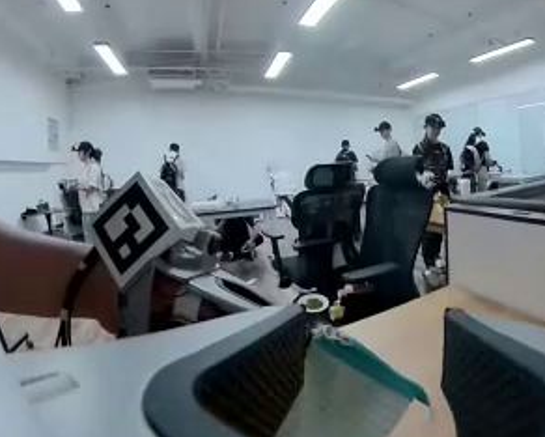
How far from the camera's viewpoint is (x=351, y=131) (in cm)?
562.9

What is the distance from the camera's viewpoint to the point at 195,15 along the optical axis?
3.617 metres

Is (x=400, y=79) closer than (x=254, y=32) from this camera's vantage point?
No

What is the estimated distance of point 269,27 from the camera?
4.280 meters

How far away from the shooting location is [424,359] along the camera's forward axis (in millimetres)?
483

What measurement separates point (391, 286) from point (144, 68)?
558.0cm

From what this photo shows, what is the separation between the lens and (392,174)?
134.0 cm

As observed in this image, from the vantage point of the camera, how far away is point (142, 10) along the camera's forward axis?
3506 millimetres

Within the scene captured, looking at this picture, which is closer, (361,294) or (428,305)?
(428,305)

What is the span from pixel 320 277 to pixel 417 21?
4.644m

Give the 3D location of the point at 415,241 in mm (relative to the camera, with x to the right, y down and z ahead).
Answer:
(631, 122, 1164)

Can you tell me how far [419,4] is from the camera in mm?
3152

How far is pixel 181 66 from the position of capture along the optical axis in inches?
197.71

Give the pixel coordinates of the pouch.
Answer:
(321, 428)

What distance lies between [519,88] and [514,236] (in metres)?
5.413

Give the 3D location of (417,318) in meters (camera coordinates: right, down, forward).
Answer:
(0.341, 0.263, 0.628)

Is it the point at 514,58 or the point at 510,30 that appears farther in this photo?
the point at 514,58

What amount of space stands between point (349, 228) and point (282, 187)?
2.263m
